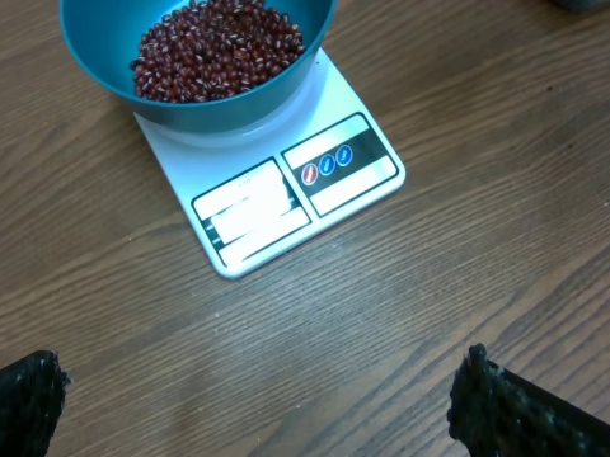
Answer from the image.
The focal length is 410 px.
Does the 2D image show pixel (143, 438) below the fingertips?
yes

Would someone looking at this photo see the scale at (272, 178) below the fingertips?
no

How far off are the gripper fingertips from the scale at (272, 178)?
~21.0 centimeters

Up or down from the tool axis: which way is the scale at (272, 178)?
down

